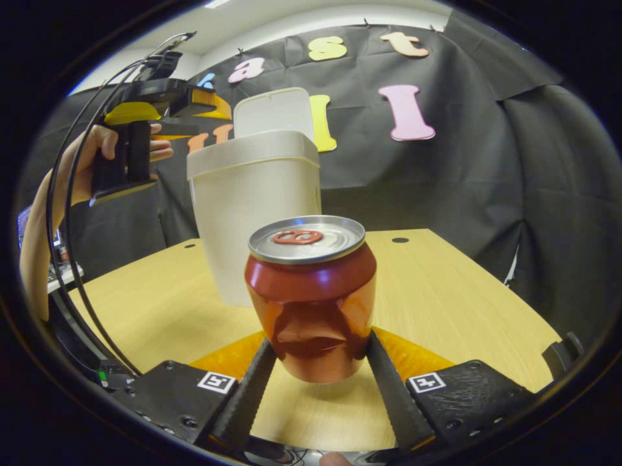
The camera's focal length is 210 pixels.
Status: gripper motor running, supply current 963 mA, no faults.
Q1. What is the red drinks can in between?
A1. The two gripper jaws

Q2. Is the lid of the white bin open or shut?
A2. The lid of the white bin is open.

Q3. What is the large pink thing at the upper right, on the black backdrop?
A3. It is a pink cut-out shaped like a letter I.

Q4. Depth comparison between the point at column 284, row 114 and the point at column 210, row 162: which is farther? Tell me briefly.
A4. I'd go with the point at column 284, row 114.

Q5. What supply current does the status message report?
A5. The reported supply current is 963 mA.

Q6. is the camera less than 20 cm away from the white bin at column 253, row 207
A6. No

